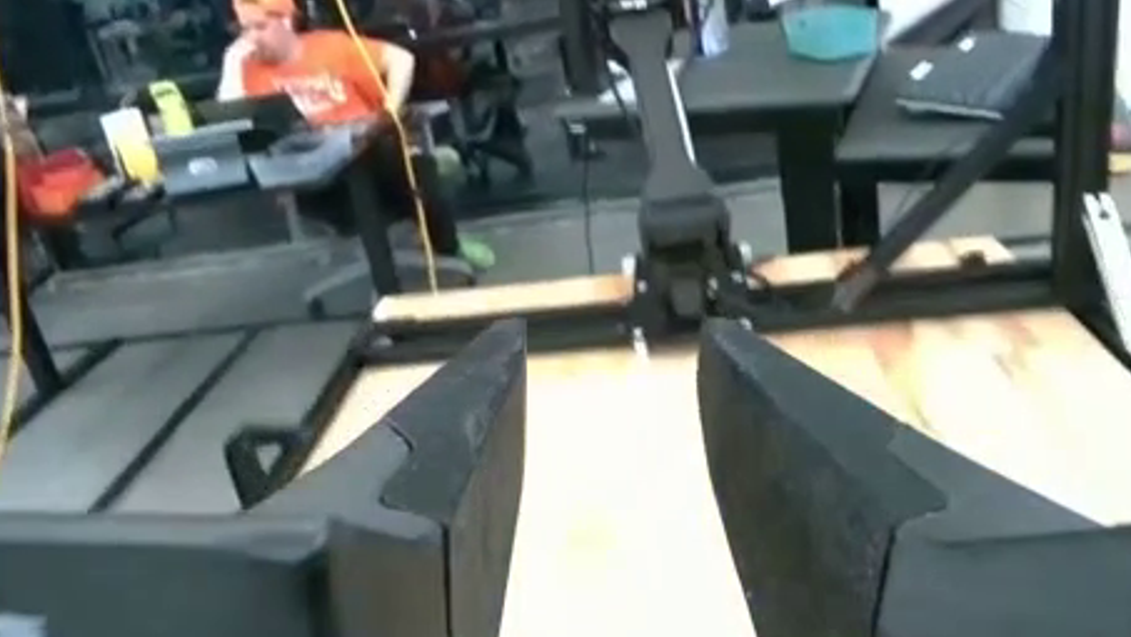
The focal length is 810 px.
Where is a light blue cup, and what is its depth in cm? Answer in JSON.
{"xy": [835, 33], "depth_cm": 127.2}
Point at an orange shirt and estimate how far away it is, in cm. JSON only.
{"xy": [330, 78], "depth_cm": 286.9}
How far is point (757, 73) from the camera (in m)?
1.275
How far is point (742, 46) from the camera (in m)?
1.492
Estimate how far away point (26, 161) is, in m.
2.399
